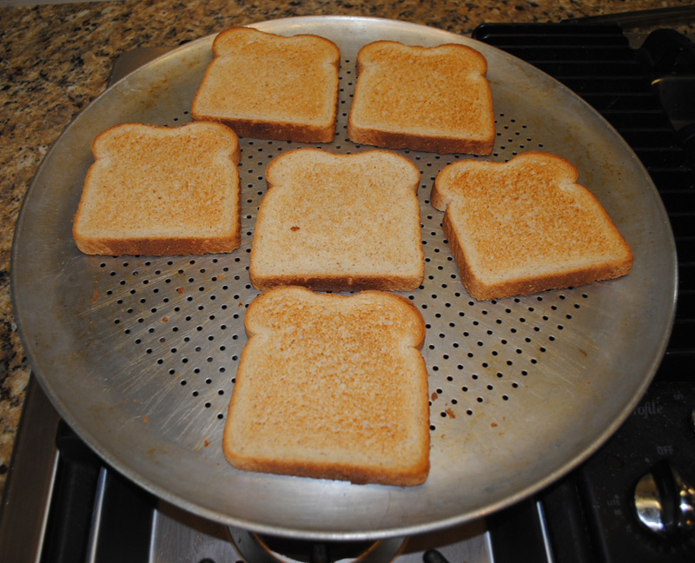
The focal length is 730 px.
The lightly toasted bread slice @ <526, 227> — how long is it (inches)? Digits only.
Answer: 5.4
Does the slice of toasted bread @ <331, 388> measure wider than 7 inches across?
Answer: Nope.
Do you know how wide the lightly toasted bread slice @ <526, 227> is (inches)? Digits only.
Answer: 3.9
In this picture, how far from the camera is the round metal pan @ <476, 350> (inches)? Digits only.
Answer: 17.1
